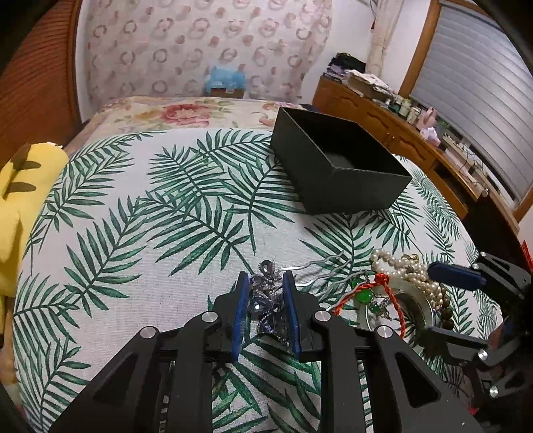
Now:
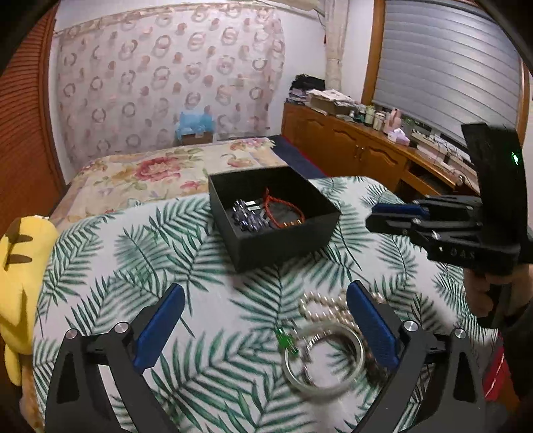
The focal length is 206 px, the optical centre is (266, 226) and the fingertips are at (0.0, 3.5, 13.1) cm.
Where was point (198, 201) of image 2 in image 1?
[256, 134]
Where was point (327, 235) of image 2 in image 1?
[394, 197]
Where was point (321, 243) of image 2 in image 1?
[387, 204]
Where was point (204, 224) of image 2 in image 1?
[264, 157]
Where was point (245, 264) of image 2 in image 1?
[322, 203]
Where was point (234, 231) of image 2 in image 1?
[327, 160]
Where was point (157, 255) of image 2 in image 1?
[207, 179]
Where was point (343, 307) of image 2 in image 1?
[411, 271]
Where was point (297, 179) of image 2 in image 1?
[365, 137]
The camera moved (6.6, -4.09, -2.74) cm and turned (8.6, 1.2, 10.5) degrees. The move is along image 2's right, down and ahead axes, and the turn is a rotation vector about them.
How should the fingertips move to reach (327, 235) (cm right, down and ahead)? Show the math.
In image 1: (394, 197)
Lens distortion: too large to triangulate
Depth by eye ≈ 24.4 cm
Right of the camera ≈ 7.5 cm
Down from the camera ≈ 1.0 cm
Offset = (right, down, depth) − fingertips = (7.5, 1.0, 24.4) − (0.0, 3.5, 13.1) = (7.5, -2.5, 11.3) cm
Would closing now pinch that exact spot? no
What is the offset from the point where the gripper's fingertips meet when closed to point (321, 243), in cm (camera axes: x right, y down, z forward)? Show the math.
In image 1: (387, 204)
Lens distortion: too large to triangulate
Depth by eye ≈ 25.2 cm
Right of the camera ≈ 7.0 cm
Down from the camera ≈ 2.2 cm
Offset = (right, down, depth) − fingertips = (7.0, 2.2, 25.2) − (0.0, 3.5, 13.1) = (7.0, -1.3, 12.1) cm
Would closing now pinch that exact spot? no
